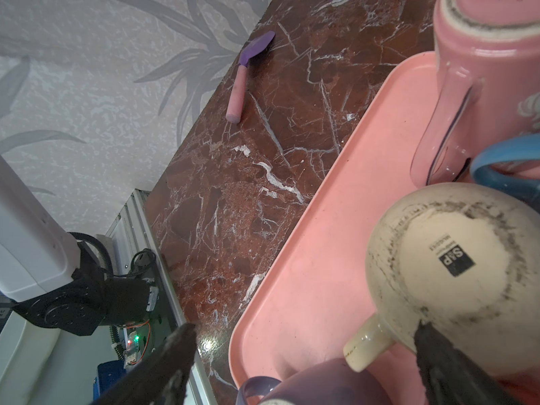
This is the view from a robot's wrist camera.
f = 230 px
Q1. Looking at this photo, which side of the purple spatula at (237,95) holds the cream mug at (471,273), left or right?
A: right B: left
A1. A

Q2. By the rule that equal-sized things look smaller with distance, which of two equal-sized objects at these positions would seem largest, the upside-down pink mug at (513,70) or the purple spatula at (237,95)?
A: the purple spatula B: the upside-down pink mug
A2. B

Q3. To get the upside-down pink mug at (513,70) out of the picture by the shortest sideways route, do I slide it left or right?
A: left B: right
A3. B

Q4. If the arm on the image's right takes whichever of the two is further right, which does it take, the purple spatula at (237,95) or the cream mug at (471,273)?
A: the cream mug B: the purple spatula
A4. A

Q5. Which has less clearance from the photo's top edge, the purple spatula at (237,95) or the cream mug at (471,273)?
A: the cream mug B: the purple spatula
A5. B

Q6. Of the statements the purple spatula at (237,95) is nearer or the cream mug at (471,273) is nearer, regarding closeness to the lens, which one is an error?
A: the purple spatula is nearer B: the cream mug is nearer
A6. A

